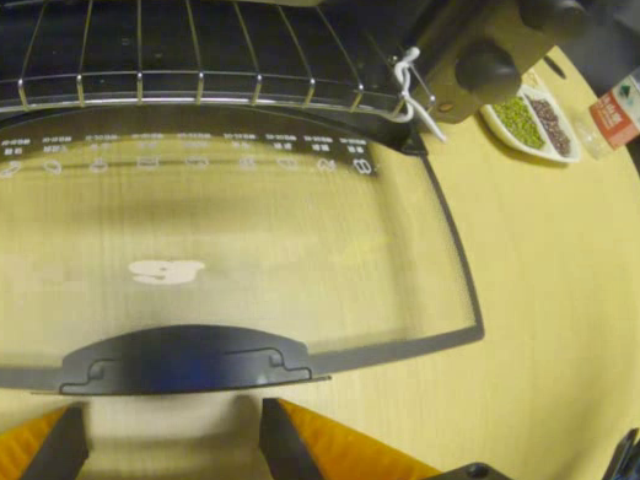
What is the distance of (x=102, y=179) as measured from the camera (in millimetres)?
170

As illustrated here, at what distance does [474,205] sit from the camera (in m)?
0.263

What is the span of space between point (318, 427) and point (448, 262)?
0.479 feet

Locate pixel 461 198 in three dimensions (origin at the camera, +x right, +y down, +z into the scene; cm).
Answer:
(10.0, -3.1, 25.9)

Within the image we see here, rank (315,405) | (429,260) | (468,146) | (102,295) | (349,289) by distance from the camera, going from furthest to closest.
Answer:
(468,146)
(429,260)
(349,289)
(315,405)
(102,295)

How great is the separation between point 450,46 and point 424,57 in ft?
0.056

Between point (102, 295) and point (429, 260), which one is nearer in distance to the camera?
point (102, 295)

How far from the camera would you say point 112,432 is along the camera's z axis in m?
0.134

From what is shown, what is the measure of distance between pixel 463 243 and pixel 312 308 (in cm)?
11.9

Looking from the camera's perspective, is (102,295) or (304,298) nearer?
(102,295)

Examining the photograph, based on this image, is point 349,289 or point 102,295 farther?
point 349,289

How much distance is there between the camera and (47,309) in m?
0.139

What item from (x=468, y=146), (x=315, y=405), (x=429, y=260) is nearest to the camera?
(x=315, y=405)

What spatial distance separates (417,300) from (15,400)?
0.211m

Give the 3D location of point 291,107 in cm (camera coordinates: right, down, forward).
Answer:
(-1.0, -7.3, 18.3)

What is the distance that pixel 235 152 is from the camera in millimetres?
204

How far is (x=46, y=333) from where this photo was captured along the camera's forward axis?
135mm

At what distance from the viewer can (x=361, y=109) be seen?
7.34 inches

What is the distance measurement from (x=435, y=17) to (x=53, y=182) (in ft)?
0.703

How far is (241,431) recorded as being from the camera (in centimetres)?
15.6

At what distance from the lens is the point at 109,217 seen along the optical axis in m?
0.165

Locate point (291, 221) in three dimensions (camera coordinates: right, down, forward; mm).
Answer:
(-14, -11, 202)

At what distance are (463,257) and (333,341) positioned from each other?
0.110 meters
